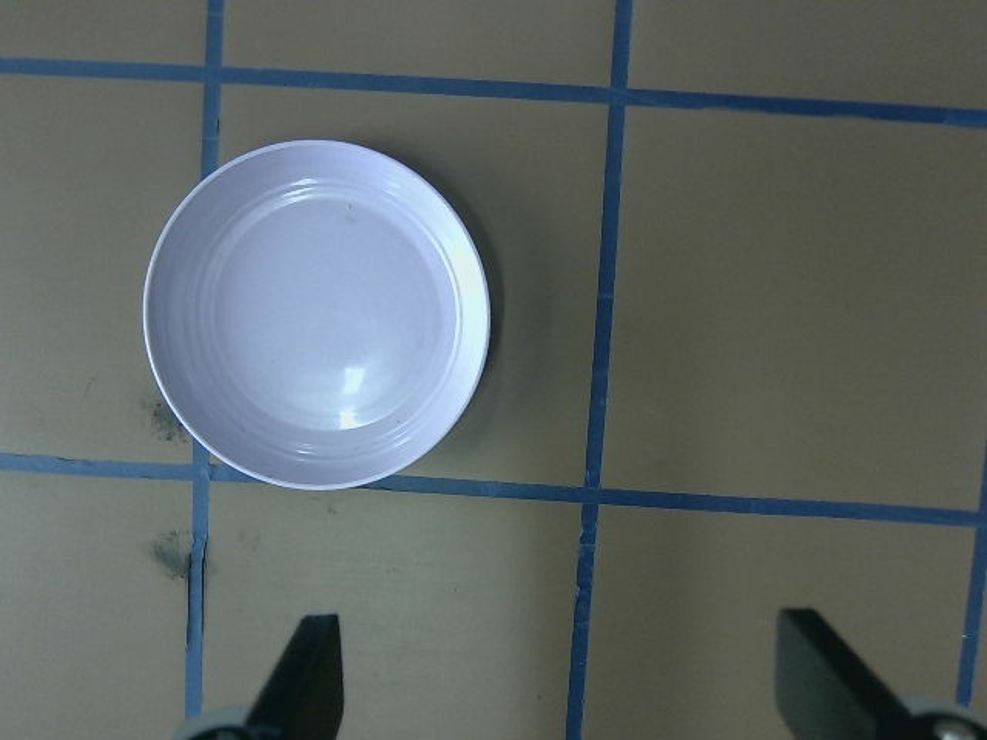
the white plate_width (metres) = 0.20
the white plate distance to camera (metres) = 0.43
